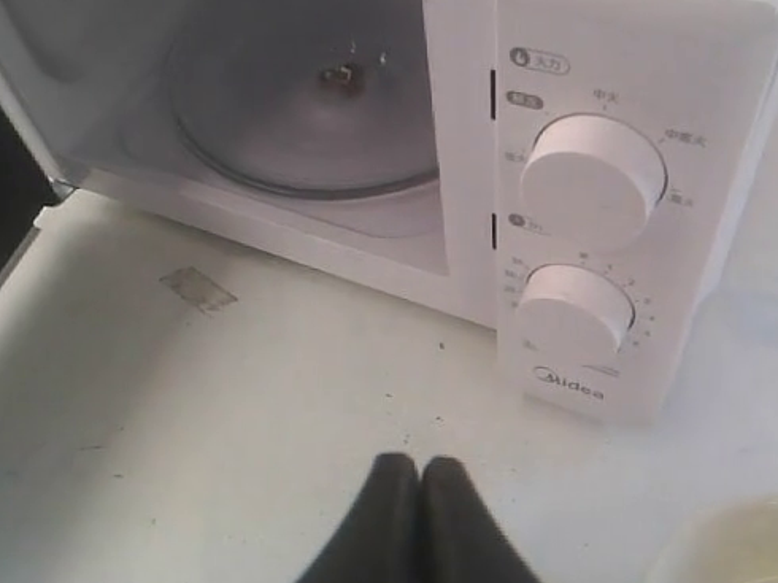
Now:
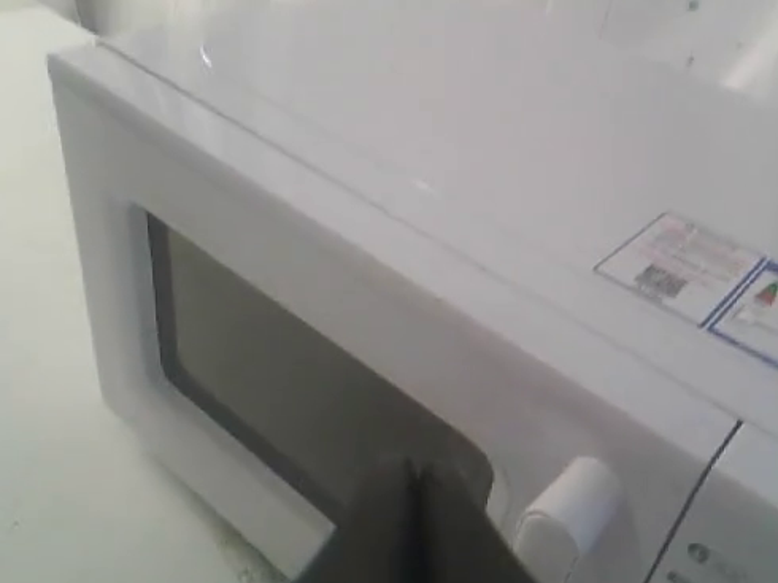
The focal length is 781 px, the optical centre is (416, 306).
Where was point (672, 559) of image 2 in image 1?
[504, 78]
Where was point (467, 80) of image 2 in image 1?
out of view
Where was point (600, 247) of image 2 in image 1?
out of view
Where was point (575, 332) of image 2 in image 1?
out of view
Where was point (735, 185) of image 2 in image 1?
out of view
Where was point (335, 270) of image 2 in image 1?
out of view
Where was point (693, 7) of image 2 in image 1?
out of view
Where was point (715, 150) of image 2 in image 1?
out of view
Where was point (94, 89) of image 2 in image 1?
out of view
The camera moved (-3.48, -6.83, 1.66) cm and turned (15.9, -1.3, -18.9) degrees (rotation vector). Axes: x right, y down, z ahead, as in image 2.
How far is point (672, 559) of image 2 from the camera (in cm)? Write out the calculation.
Match in image 1: (504, 78)
Lens distortion: small
Without the rotation = (504, 78) rotated by (-15.9, 1.3, 18.9) degrees = (551, 339)
Parallax in y = 339 − 559 = -220 px
Pixels from centre = 339 − 306 = 33 px
Depth = (focal length × move down − pixels from centre × move ahead) / parallax = (781 × (-6.83) − 33 × 1.66) / (-220) = (-5334.23 − 54.78) / (-220) = -5389.01 / (-220) = 24.5 cm
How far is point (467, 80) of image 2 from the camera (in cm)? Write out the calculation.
Match in image 1: out of view, so can't triangulate
Estimated depth ≈ 42.3 cm
